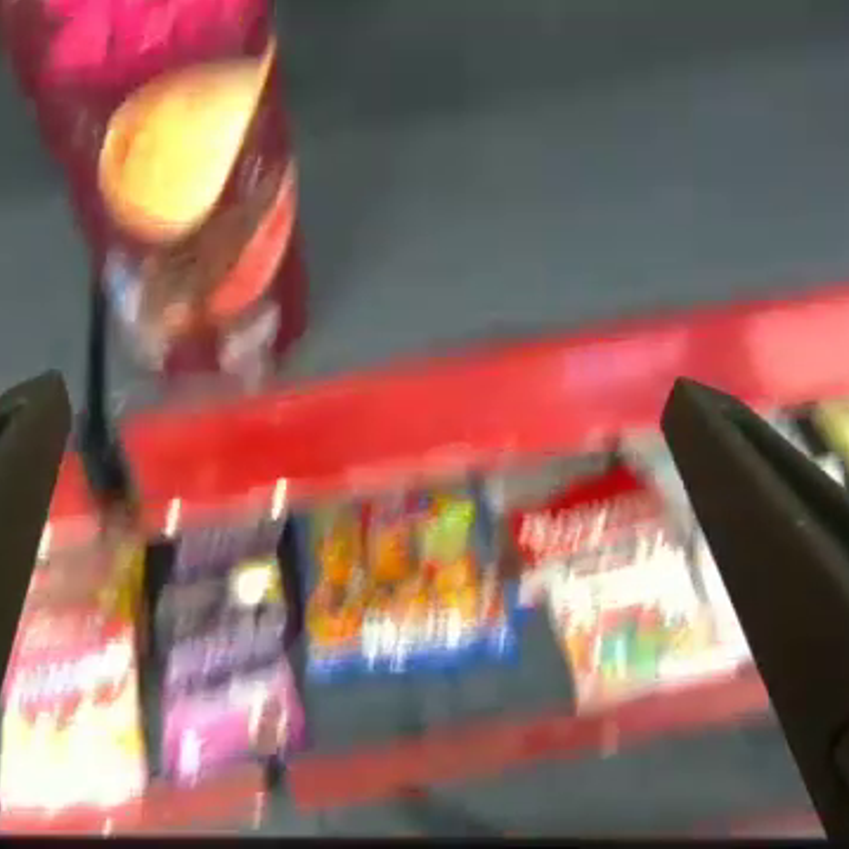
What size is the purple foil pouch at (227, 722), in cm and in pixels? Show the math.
True size ≈ 10.3 cm
Endpoints: (163, 742), (299, 702)
Size in the image = √((299 - 163)² + (742 - 702)²) = 142 px
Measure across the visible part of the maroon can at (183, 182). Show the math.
True size ≈ 5.7 cm
Endpoints: (74, 199), (294, 165)
Size in the image = √((294 - 74)² + (199 - 165)²) = 223 px
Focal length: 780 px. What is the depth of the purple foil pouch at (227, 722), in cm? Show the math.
Distance = focal length · true size / size in the image = 780 · 10.3 / 142 = 56.6 cm
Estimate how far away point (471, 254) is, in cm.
27.0
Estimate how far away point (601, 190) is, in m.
0.287
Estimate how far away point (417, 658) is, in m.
0.582
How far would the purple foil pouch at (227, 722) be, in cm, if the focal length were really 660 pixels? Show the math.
Distance = focal length · true size / size in the image = 660 · 10.3 / 142 = 47.9 cm
